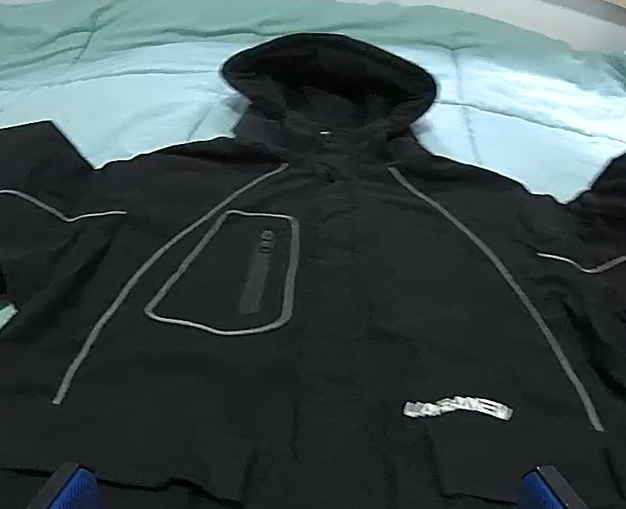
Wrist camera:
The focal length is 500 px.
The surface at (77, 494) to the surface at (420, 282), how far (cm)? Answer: About 35.6 cm.
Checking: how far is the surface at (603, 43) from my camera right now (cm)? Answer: About 96.9 cm.
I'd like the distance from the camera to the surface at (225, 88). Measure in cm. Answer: About 73.6 cm.
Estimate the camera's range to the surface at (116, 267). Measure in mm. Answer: About 394 mm.
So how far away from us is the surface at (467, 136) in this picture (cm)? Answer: About 68.6 cm.
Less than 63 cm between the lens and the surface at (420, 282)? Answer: Yes.
